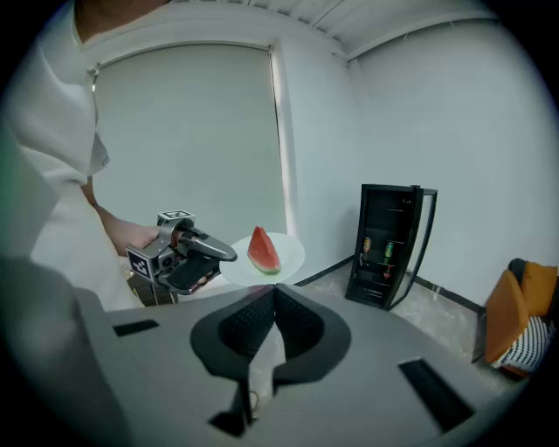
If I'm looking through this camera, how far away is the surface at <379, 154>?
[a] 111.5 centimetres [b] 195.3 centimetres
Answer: [a]
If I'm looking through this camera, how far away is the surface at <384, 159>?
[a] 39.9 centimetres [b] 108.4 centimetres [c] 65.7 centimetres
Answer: [b]
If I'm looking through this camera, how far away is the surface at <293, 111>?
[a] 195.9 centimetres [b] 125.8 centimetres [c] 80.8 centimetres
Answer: [c]
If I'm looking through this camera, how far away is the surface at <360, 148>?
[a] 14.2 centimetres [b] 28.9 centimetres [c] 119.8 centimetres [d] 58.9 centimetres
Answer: [c]
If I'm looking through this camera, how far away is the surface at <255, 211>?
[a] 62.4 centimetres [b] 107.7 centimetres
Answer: [b]
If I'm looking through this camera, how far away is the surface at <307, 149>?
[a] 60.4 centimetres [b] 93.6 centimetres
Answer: [b]
